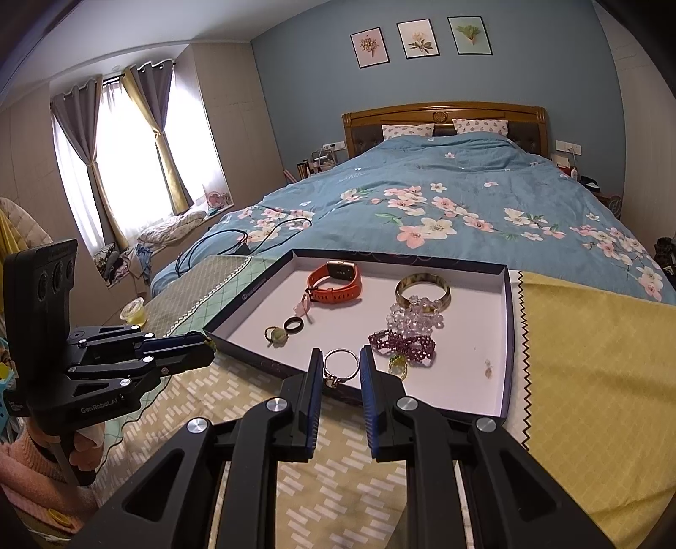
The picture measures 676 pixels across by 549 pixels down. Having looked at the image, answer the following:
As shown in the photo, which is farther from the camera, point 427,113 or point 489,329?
point 427,113

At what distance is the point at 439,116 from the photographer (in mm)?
1624

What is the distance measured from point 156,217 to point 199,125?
3.308 feet

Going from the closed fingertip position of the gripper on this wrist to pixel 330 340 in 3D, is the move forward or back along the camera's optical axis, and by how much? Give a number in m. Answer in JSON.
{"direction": "forward", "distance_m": 0.128}

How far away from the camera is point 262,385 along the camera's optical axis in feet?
0.744

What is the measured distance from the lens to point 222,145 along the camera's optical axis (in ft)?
6.714

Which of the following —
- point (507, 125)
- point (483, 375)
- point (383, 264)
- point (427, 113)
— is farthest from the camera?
point (427, 113)

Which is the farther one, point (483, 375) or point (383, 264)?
point (383, 264)

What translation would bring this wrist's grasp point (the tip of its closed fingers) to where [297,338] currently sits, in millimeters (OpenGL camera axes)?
(-46, -12, -139)

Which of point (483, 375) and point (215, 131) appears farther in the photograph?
point (215, 131)

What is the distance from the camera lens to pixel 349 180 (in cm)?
106.5

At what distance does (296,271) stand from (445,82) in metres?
2.201

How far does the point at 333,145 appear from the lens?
2.320m

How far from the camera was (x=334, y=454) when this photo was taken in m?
0.161

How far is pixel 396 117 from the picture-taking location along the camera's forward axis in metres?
1.798

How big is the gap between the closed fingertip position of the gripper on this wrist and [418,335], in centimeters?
12.1

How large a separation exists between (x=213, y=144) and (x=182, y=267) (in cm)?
180.1

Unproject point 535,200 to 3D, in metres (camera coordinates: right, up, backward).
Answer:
(0.714, 0.336, -0.701)

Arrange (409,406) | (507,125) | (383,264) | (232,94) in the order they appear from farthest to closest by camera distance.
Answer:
(232,94), (507,125), (383,264), (409,406)

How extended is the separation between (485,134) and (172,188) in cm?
273.8

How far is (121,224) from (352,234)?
232.8 centimetres

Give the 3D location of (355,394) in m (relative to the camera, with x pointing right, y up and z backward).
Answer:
(0.011, -0.073, -0.177)

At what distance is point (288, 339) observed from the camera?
10.64 inches

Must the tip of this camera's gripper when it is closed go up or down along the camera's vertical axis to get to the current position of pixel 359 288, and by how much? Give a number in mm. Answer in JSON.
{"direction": "up", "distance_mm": 41}

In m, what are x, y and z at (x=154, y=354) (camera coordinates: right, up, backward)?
(-0.125, -0.042, -0.139)

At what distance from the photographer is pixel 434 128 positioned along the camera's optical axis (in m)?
1.663

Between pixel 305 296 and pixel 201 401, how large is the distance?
6.59 inches
